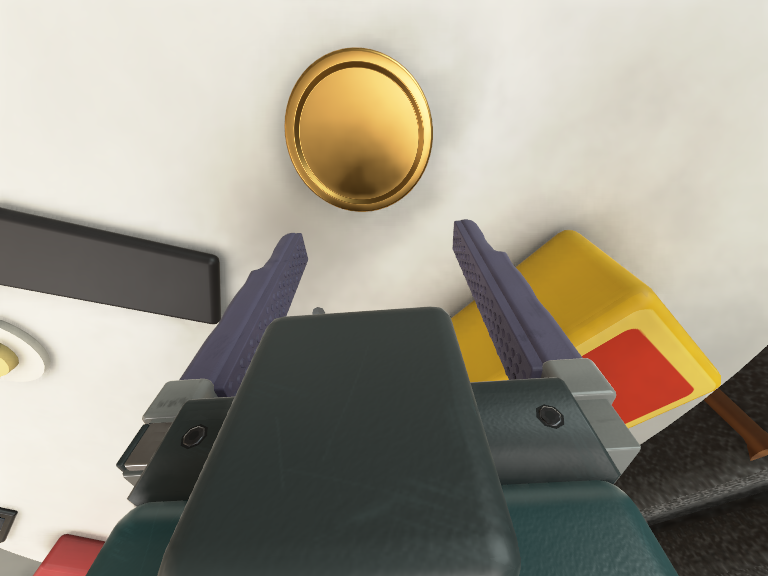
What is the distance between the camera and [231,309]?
109 mm

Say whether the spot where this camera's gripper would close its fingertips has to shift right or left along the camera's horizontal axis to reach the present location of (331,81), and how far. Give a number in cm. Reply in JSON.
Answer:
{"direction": "left", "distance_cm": 2.1}

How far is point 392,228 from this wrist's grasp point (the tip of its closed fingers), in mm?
64

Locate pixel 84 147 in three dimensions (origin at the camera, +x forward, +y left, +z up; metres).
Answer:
(0.194, 0.191, 0.089)

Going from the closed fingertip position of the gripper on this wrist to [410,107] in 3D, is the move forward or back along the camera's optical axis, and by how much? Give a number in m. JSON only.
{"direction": "back", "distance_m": 0.020}

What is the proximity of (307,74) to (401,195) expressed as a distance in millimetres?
70

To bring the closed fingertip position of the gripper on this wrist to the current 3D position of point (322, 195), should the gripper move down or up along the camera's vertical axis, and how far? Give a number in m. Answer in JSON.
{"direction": "up", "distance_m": 0.025}

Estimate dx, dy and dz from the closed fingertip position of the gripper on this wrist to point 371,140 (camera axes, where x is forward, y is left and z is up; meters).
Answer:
(-0.012, 0.003, 0.049)

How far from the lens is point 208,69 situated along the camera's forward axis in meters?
0.17

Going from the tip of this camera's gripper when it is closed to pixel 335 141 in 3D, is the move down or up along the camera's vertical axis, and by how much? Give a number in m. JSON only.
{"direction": "up", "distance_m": 0.048}

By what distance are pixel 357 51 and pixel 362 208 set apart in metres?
0.07

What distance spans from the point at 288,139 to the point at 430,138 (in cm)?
7.1

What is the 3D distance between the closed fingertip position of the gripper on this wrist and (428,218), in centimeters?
7.2

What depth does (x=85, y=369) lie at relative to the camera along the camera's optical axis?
31.0cm

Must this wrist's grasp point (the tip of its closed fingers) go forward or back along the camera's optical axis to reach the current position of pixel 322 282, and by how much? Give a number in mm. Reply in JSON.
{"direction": "forward", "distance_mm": 87}

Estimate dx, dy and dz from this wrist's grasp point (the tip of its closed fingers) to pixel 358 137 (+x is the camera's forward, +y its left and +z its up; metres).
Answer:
(-0.013, 0.010, 0.050)

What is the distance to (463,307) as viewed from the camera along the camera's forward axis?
0.888 ft

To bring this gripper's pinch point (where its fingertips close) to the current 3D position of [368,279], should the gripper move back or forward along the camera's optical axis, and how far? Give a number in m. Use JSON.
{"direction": "forward", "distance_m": 0.086}

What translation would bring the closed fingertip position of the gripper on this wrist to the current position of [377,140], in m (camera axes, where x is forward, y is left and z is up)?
(-0.012, 0.000, 0.049)

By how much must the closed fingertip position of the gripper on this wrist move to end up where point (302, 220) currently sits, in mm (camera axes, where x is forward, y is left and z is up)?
(56, 57, 24)
